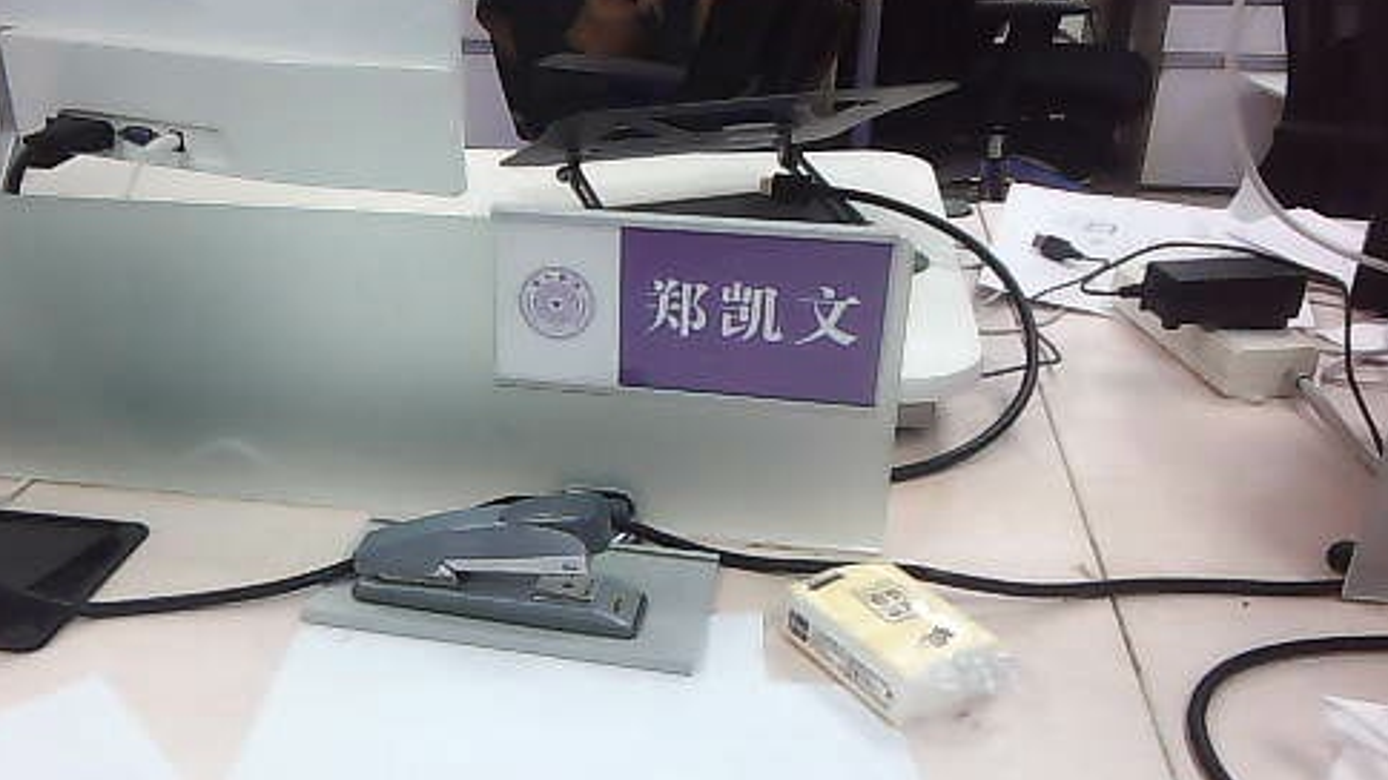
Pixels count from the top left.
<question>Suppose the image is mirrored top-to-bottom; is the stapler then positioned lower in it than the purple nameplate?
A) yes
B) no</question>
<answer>B) no</answer>
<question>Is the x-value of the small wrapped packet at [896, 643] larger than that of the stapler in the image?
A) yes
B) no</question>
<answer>A) yes</answer>
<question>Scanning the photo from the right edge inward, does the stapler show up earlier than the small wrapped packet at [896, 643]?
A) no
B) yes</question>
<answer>A) no</answer>
